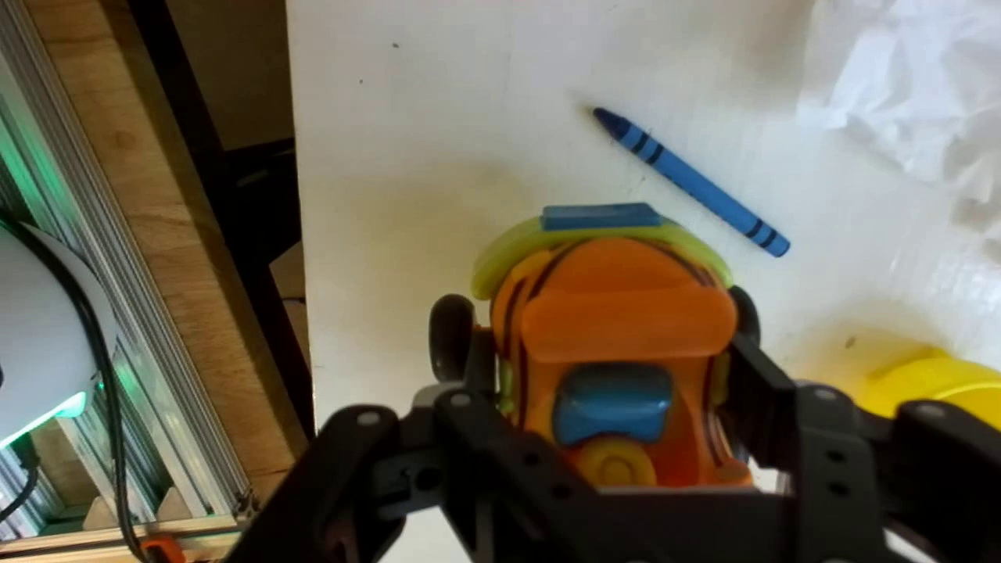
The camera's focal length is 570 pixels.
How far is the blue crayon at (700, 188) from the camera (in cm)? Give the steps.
Physical size ≈ 8.7 cm
Edge pixels: (593, 108), (786, 252)
Size in the image = √((786 − 593)² + (252 − 108)²) = 241 px
Distance = focal length × physical size ÷ size in the image = 570 × 8.7 ÷ 241 = 20.6 cm
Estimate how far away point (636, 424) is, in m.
0.144
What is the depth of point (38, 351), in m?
0.367
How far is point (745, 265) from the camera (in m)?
0.214
